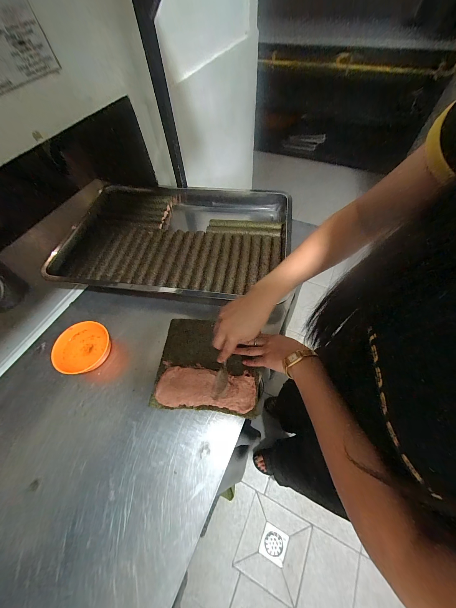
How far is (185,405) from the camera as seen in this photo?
407mm

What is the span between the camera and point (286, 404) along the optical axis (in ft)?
3.705

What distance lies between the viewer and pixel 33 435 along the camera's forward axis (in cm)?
39.3

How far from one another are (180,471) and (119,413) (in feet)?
0.491

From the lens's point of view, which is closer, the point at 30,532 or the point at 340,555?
the point at 30,532

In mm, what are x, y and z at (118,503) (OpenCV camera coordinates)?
(-168, 308, 344)

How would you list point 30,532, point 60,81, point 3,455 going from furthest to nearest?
point 60,81 → point 3,455 → point 30,532

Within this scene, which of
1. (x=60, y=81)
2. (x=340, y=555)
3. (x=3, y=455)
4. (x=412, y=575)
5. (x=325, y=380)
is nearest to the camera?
(x=412, y=575)

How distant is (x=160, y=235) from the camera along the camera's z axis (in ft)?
2.011

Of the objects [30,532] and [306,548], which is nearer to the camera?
[30,532]

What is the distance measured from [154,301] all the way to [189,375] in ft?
0.679

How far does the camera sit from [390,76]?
5.149 ft

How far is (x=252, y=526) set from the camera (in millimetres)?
914

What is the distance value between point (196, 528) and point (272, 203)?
2.410ft

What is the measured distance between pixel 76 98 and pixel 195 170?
3.097 feet

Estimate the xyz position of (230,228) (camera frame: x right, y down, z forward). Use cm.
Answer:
(0.6, -21.0, 62.3)

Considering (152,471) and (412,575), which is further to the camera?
(152,471)

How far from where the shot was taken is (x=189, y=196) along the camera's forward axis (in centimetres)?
70.2

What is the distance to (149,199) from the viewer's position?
0.690 m

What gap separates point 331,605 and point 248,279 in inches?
48.01

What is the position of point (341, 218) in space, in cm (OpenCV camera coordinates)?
(17.0, -12.9, 33.4)

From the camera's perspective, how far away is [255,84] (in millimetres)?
1040

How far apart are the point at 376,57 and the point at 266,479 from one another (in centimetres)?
279.0
